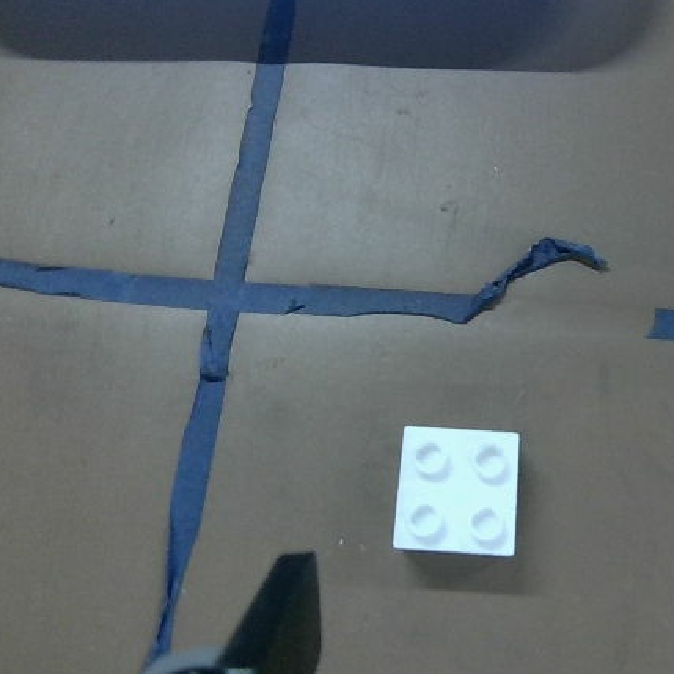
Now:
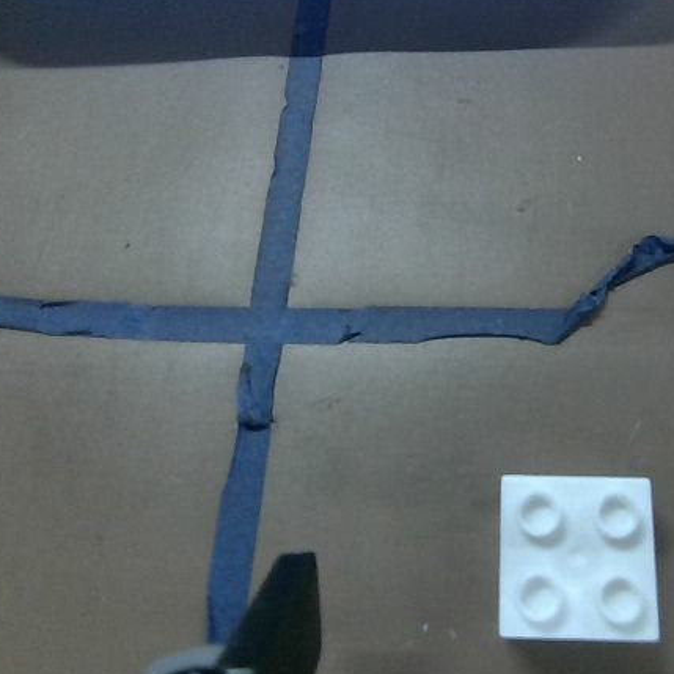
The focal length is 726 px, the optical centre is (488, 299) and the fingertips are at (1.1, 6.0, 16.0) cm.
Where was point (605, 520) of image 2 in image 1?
[481, 464]
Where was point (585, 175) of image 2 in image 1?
[499, 182]
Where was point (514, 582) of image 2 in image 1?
[407, 507]
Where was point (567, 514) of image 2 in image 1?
[452, 458]
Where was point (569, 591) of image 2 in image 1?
[448, 516]
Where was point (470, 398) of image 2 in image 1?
[389, 364]
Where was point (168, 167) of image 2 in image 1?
[148, 155]
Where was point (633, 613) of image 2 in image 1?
[495, 534]
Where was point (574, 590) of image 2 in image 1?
[452, 515]
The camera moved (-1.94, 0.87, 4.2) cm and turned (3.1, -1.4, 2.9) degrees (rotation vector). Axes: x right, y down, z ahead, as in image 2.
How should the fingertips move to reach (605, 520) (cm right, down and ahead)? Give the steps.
Match in image 1: (481, 464)
Lens distortion: small
Corrected for the turn = (481, 464) rotated by (-3.1, 1.4, -2.9) degrees = (508, 506)
Parallax in x = 508 − 605 = -97 px
Pixels from centre = 508 − 488 = 20 px
Depth = (focal length × move right − pixels from centre × move ahead) ÷ parallax = (726 × (-1.94) − 20 × 4.2) ÷ (-97) = (-1408.44 − 84) ÷ (-97) = -1492.44 ÷ (-97) = 15.4 cm
Right of the camera = (x − centre x) × depth ÷ focal length = (605 − 488) × 15.4 ÷ 726 = 2.5 cm
Down from the camera = (y − centre y) × depth ÷ focal length = (520 − 299) × 15.4 ÷ 726 = 4.7 cm
Offset = (right, down, depth) − fingertips = (2.5, 4.7, 15.4) − (1.1, 6.0, 16.0) = (1.4, -1.3, -0.6) cm
Between the fingers? maybe
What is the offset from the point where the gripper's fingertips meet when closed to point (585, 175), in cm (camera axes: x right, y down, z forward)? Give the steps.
Match in image 1: (499, 182)
Lens distortion: small
Corrected for the turn = (499, 182) rotated by (-3.1, 1.4, -2.9) degrees = (512, 221)
Parallax in x = 512 − 585 = -73 px
Pixels from centre = 512 − 488 = 24 px
Depth = (focal length × move right − pixels from centre × move ahead) ÷ parallax = (726 × (-1.94) − 24 × 4.2) ÷ (-73) = (-1408.44 − 100.8) ÷ (-73) = -1509.24 ÷ (-73) = 20.7 cm
Right of the camera = (x − centre x) × depth ÷ focal length = (585 − 488) × 20.7 ÷ 726 = 2.8 cm
Down from the camera = (y − centre y) × depth ÷ focal length = (175 − 299) × 20.7 ÷ 726 = -3.5 cm
Offset = (right, down, depth) − fingertips = (2.8, -3.5, 20.7) − (1.1, 6.0, 16.0) = (1.7, -9.5, 4.7) cm
Between the fingers? no
